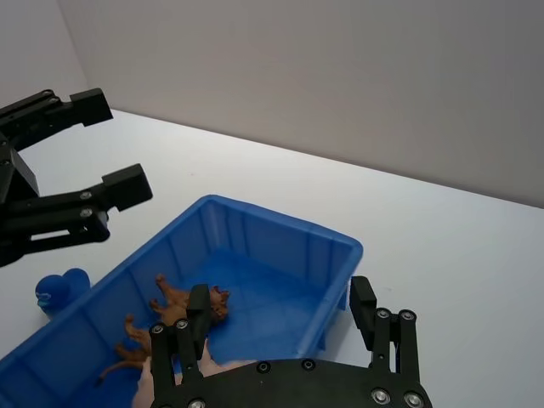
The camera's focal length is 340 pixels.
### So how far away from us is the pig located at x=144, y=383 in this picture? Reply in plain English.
Around 24.2 cm.

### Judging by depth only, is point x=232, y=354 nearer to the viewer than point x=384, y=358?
no

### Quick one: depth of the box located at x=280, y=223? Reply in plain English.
32.1 cm from the camera.

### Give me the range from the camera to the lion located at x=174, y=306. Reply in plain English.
Roughly 29.7 cm.

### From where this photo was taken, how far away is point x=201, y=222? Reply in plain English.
I'd estimate 35.8 cm.

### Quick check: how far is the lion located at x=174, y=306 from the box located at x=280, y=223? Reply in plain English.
Somewhere around 12.2 cm.

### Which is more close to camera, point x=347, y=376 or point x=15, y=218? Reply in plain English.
The nearer one is point x=347, y=376.

